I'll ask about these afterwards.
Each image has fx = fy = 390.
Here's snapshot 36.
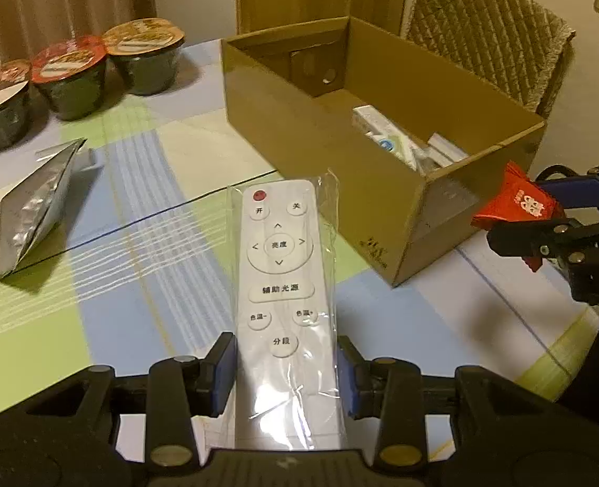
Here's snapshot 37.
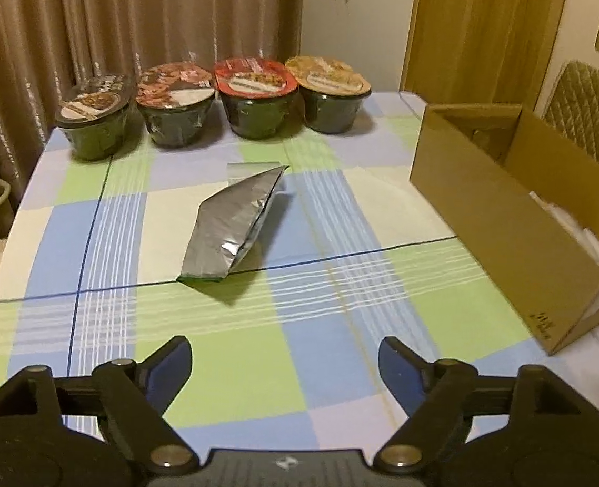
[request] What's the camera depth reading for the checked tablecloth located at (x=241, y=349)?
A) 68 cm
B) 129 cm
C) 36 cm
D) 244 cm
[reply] C) 36 cm
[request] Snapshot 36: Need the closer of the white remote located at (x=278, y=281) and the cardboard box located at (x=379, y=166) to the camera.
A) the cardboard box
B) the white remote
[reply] B) the white remote
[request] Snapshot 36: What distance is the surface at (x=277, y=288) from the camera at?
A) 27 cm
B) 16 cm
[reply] B) 16 cm
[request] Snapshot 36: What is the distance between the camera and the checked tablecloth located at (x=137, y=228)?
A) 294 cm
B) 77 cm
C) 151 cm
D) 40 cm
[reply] D) 40 cm
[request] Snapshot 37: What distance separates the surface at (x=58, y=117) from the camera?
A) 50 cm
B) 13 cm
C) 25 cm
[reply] A) 50 cm
